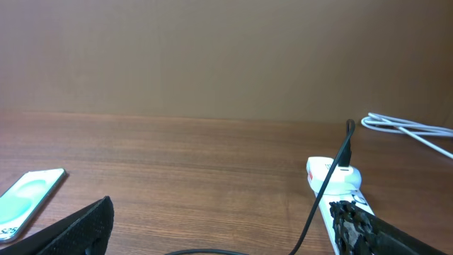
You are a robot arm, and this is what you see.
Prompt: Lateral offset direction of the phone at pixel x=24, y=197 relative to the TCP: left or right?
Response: left

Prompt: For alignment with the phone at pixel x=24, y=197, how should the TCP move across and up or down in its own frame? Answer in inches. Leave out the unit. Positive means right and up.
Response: -12.2, -6.8

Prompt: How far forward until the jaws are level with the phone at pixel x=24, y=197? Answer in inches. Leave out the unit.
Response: 7.8

